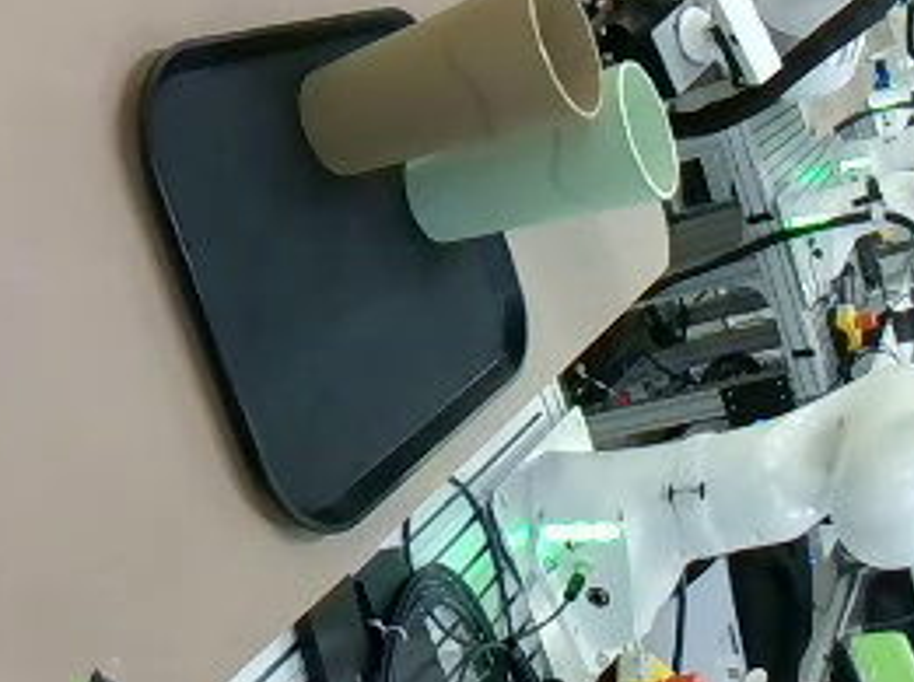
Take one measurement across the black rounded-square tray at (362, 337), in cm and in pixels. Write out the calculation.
True size ≈ 26.4 cm
Edge pixels: (257, 32), (416, 462)
Size in the image = √((416 − 257)² + (462 − 32)²) = 458 px
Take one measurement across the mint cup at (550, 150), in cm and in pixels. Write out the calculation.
True size ≈ 17.2 cm
Edge pixels: (404, 181), (668, 126)
Size in the image = √((668 − 404)² + (181 − 126)²) = 270 px
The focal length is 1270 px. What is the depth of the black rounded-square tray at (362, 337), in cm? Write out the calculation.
Depth = focal length × true size / size in the image = 1270 × 26.4 / 458 = 73.2 cm
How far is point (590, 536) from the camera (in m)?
1.133
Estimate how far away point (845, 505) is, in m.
1.002
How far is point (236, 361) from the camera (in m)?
0.610
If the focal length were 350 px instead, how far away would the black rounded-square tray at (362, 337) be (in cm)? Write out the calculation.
Depth = focal length × true size / size in the image = 350 × 26.4 / 458 = 20.2 cm
